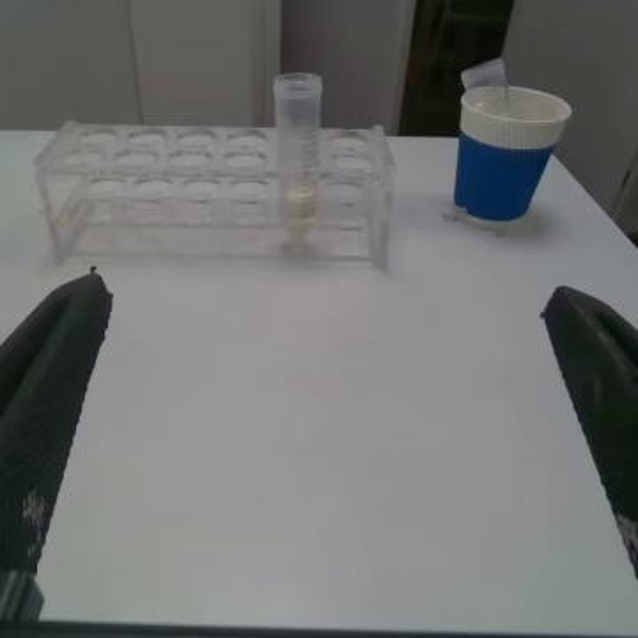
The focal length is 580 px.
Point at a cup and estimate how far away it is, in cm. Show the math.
Pixel: (514, 117)
Endpoints: (506, 222), (517, 88)
Size in pixels = √((517 − 506)² + (222 − 88)²) = 134 px
Physical size ≈ 10.1 cm
Depth = focal length × physical size / size in pixels = 580 × 10.1 / 134 = 43.7 cm
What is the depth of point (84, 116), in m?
1.372
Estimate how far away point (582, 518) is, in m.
0.261
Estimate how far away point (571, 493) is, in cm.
27.0
